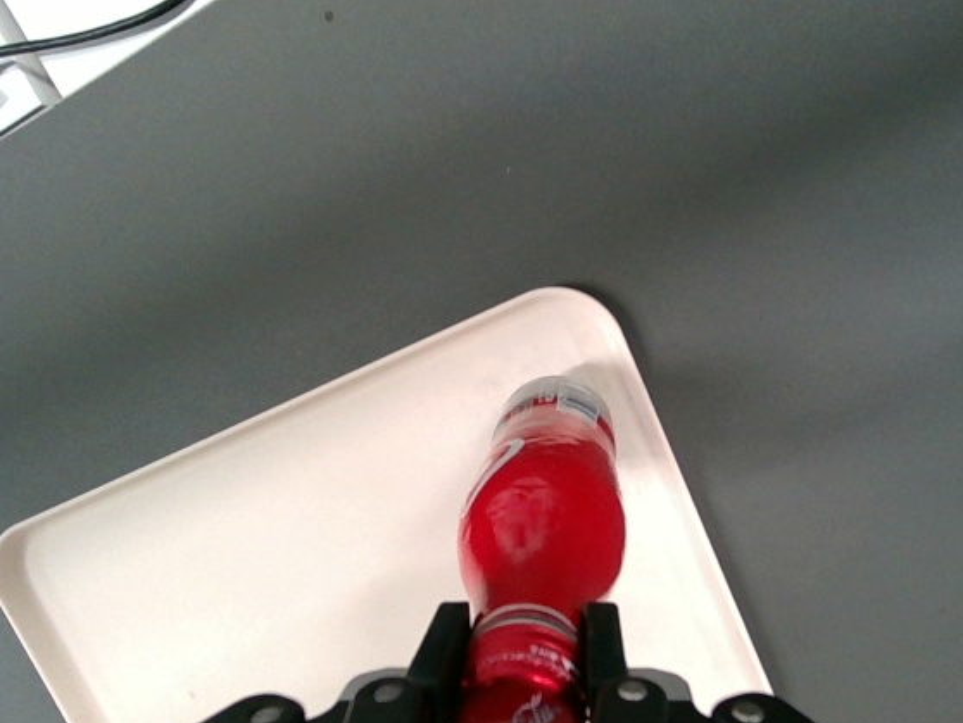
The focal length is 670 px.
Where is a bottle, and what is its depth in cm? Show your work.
Location: (542, 520)
Endpoints: (463, 574), (616, 576)
Size in the image = sqrt((616 - 463)**2 + (576 - 574)**2) = 153 px
True size ~ 4.1 cm
Distance from the camera = focal length * true size / size in the image = 670 * 4.1 / 153 = 18.0 cm
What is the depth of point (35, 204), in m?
0.33
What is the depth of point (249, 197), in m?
0.32
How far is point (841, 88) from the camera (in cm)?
29.4
